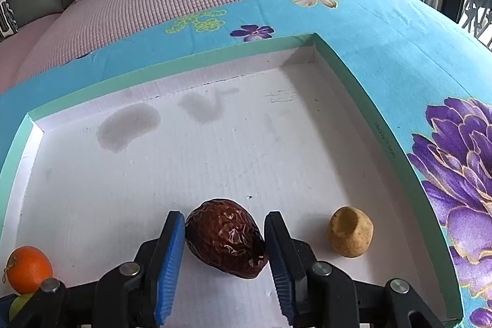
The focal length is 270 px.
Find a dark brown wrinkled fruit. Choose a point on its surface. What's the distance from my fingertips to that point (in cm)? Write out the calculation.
Where the fingertips would meet: at (224, 224), depth ~ 12.9 cm
Dark brown wrinkled fruit: at (222, 233), depth ~ 11.8 cm
Forward = object depth - fingertip depth = 11.8 - 12.9 = -1.1 cm
Right of the fingertips ~ -0.1 cm
Down from the fingertips ~ 0.1 cm
Total distance = sqrt(forward**2 + right**2 + down**2) = sqrt((-1.1)**2 + (-0.1)**2 + 0.1**2) = 1.1 cm
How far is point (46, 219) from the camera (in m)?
0.174
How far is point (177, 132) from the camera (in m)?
0.201
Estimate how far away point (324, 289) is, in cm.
7.0
